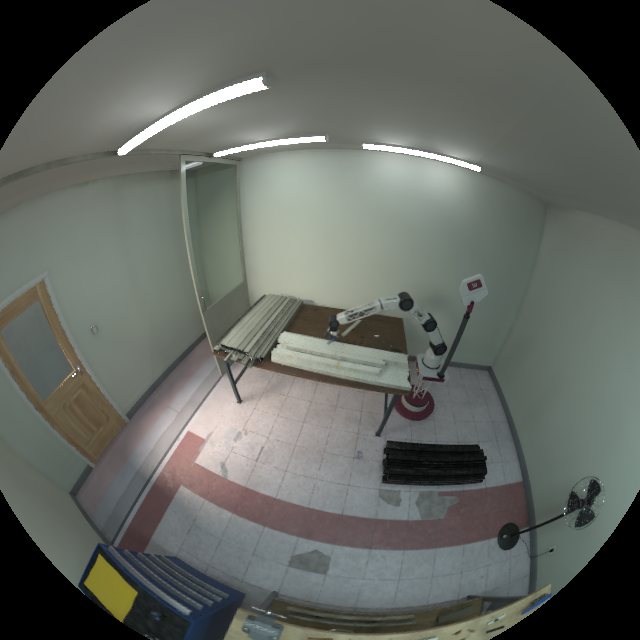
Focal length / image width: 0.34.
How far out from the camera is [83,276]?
1205 millimetres

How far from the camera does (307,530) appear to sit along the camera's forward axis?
48.15 inches

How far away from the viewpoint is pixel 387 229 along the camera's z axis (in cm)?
226.7

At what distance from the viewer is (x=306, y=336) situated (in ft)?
7.045

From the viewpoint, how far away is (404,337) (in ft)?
7.329

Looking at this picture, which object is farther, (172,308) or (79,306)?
(172,308)

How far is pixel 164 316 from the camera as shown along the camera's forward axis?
2487 millimetres

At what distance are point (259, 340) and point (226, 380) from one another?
1.117 metres

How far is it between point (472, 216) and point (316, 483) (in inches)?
128.10

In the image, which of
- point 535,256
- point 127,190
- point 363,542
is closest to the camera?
point 363,542

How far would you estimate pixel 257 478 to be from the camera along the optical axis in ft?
5.335

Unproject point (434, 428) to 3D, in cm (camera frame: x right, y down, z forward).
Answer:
(133.9, 126.9, 209.1)

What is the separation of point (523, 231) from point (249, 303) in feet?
13.190

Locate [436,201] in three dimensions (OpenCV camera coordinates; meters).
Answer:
(1.296, -1.318, 1.939)

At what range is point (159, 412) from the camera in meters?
2.070

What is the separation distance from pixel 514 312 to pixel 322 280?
111.91 inches

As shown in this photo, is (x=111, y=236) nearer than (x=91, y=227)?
No

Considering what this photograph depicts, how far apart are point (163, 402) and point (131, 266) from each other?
69.19 inches

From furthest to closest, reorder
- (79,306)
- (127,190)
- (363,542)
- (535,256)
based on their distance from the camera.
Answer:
(535,256)
(127,190)
(79,306)
(363,542)

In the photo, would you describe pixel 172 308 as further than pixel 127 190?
Yes

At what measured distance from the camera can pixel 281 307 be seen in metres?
2.581

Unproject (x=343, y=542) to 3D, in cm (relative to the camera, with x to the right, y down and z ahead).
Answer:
(19.4, 184.0, 112.3)

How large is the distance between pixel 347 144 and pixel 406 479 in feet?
10.781
